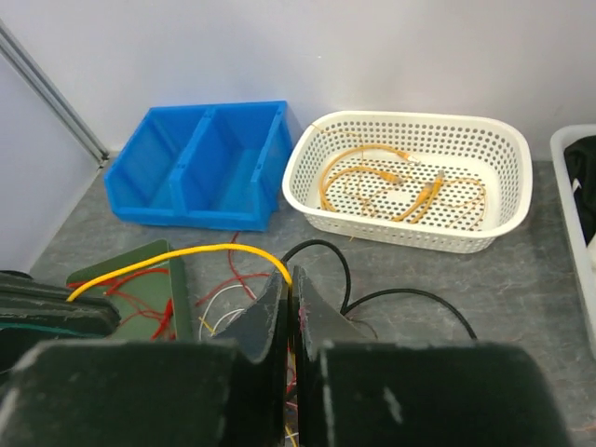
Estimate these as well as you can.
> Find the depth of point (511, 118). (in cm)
60 cm.
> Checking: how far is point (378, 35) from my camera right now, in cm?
54 cm.
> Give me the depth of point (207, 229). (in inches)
27 in.
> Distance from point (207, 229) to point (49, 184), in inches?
17 in.
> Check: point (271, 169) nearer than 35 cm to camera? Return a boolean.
False
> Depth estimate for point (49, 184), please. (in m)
0.82 m.
